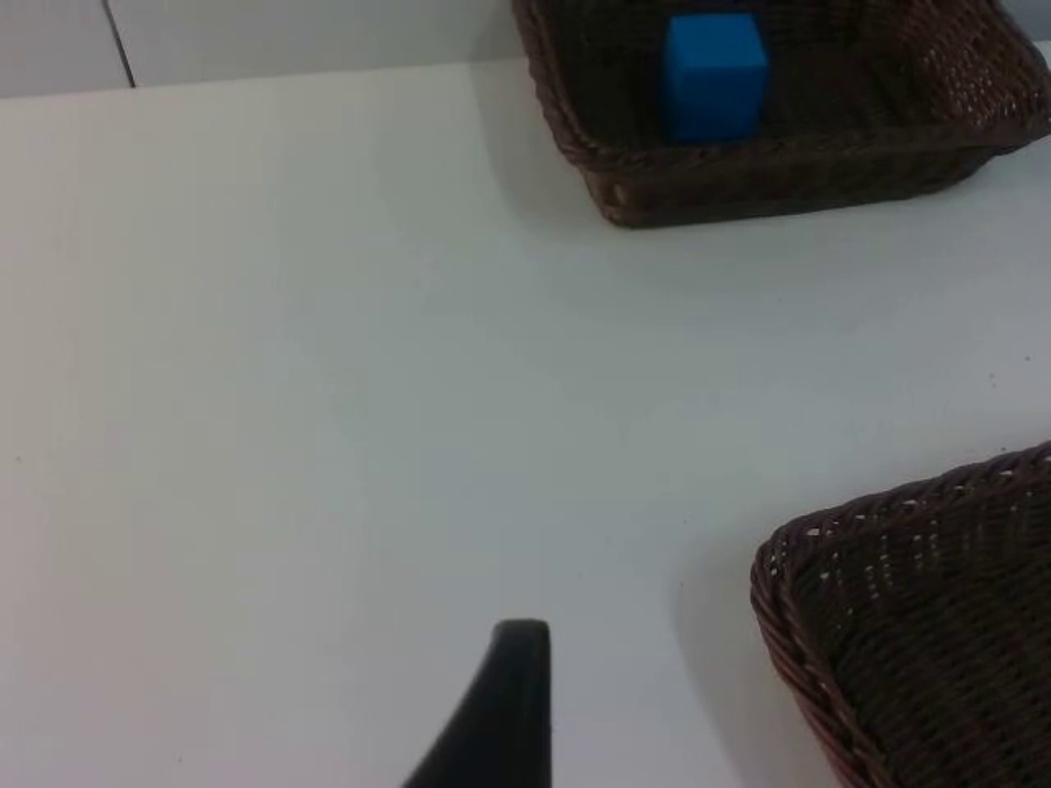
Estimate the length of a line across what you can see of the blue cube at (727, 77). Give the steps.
Physical size ≈ 5.8 cm
Opposite edges: (664, 77), (766, 77)
Apparent size = 766 - 664 = 102 px
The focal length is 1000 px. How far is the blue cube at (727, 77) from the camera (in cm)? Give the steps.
Distance from the camera = focal length * physical size / apparent size = 1000 * 5.8 / 102 = 56.9 cm
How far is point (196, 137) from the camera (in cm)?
62.3
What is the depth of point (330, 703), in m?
0.423
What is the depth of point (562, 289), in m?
0.562
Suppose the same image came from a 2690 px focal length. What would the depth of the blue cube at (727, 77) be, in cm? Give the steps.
Distance from the camera = focal length * physical size / apparent size = 2690 * 5.8 / 102 = 153.0 cm
